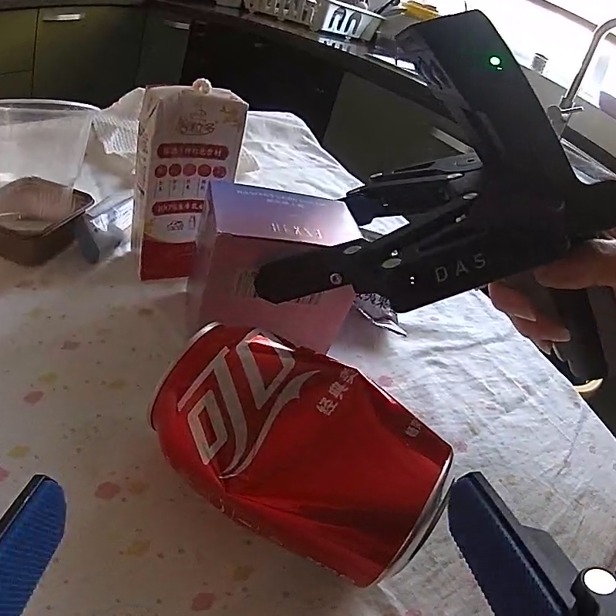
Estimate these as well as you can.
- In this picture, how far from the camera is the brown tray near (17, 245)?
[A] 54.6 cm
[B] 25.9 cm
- B
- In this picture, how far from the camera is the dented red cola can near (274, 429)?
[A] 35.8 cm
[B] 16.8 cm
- B
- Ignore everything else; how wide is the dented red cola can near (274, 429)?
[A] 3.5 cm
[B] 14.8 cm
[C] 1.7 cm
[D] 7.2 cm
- D
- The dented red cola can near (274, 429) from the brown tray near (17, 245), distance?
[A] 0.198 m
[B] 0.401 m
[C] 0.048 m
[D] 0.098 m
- A
